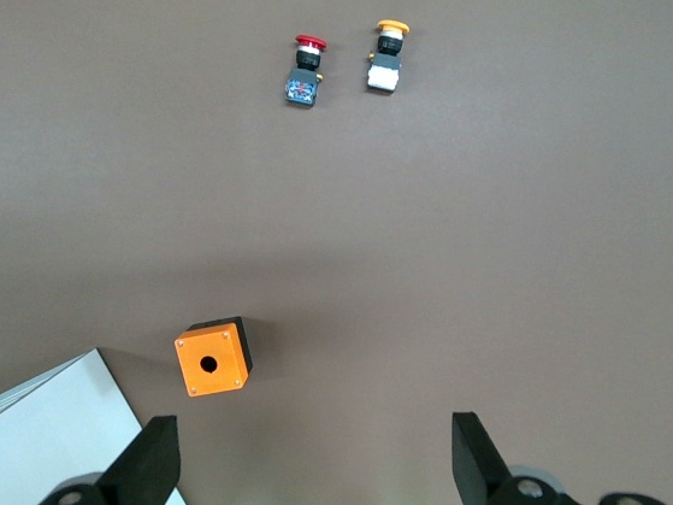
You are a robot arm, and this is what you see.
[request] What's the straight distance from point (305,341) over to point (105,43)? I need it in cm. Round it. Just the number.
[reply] 46
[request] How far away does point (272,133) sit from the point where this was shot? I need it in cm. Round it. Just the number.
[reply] 60
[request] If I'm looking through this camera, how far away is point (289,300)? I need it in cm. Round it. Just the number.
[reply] 64
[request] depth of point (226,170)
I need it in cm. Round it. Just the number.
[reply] 61
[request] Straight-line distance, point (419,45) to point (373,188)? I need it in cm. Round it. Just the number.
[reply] 19
